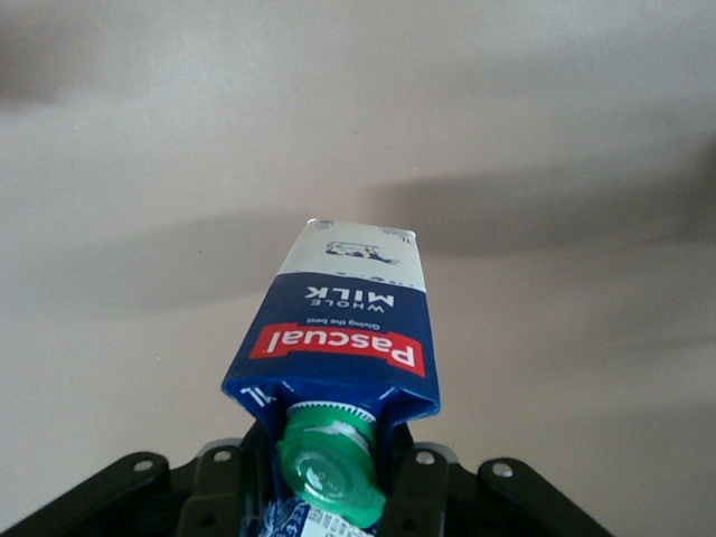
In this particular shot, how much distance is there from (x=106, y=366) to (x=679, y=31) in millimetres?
685

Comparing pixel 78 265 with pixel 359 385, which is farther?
pixel 78 265

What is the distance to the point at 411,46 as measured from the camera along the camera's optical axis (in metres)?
0.380

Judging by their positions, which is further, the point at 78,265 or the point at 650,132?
the point at 78,265

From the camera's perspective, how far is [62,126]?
0.405m

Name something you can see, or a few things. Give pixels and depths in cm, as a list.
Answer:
- milk carton (341,336): 14.0 cm

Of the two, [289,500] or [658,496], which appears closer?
[289,500]

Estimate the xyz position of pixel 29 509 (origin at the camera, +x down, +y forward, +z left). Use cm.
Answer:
(33.9, 61.9, 47.6)

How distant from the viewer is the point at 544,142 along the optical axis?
1.361 feet

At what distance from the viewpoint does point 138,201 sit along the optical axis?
1.430 feet

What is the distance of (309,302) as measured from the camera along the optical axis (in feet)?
0.520

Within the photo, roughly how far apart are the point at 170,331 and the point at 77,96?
256 mm

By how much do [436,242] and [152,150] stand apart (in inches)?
11.66

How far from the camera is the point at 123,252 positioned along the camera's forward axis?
1.504 feet

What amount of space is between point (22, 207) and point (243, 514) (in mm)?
484

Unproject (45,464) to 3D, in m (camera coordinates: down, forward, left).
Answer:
(0.261, 0.585, 0.430)

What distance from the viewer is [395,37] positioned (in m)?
0.377

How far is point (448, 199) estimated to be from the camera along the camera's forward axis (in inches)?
17.25
